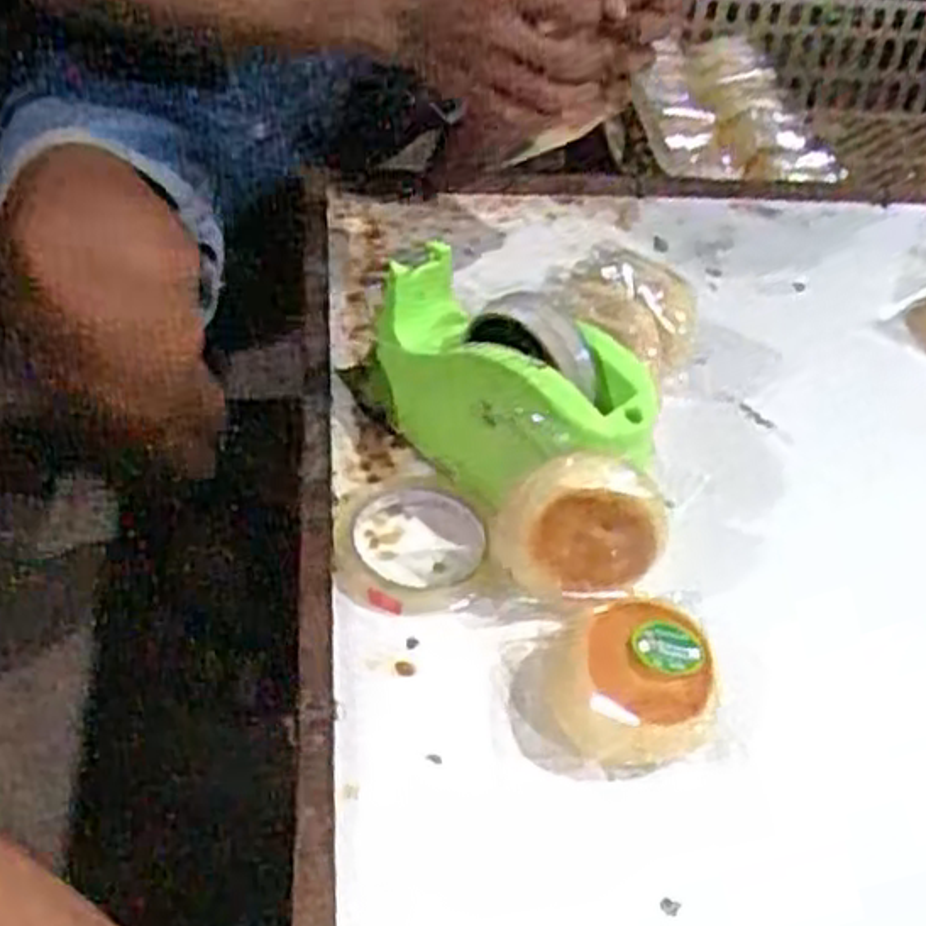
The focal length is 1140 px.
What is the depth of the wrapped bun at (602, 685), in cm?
59.0
